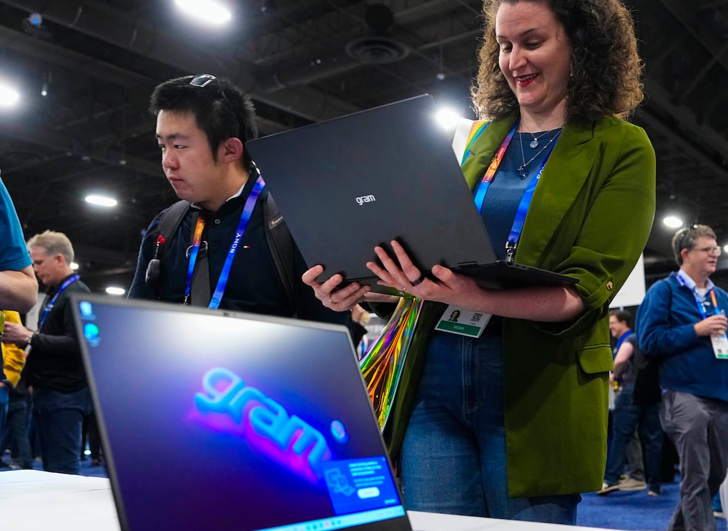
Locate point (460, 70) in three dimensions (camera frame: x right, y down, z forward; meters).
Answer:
(1.06, -2.15, 8.77)

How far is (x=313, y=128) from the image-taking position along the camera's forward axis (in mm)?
1040

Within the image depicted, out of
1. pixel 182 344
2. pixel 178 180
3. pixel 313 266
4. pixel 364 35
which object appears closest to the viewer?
pixel 182 344

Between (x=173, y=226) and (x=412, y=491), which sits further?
(x=173, y=226)

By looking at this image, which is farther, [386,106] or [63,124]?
[63,124]

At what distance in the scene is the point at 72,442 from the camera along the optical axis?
3.47 m

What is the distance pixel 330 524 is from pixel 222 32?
7118 mm

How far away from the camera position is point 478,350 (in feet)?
3.91

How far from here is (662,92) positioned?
7768 mm

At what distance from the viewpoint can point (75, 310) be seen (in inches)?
22.0

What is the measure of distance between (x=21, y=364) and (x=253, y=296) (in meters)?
3.15

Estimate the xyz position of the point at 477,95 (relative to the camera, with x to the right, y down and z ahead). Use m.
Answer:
(0.21, -0.32, 1.50)

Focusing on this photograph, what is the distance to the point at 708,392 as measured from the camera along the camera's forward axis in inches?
128

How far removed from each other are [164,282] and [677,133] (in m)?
9.07

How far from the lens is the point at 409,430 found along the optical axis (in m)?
1.22

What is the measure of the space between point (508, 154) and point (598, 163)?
17cm

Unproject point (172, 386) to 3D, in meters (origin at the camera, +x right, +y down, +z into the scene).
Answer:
(-0.15, 0.09, 0.60)

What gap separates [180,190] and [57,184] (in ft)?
40.5

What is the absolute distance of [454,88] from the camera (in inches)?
345

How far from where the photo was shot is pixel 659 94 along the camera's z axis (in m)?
7.74

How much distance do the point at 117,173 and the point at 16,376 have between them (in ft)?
27.9

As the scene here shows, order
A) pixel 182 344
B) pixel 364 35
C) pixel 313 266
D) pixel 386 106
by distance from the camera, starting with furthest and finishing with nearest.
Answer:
pixel 364 35 > pixel 313 266 > pixel 386 106 > pixel 182 344

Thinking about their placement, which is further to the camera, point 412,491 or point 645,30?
point 645,30
